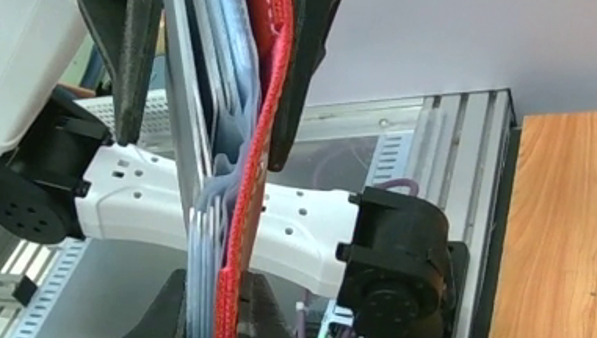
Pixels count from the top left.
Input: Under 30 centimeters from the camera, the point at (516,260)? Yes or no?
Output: no
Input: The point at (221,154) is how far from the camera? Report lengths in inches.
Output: 4.4 inches
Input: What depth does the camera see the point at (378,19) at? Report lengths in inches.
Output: 28.0 inches
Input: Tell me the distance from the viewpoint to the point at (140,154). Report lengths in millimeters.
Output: 481 millimeters
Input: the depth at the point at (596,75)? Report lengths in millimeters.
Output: 683 millimeters
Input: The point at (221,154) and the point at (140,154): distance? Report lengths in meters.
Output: 0.384 meters
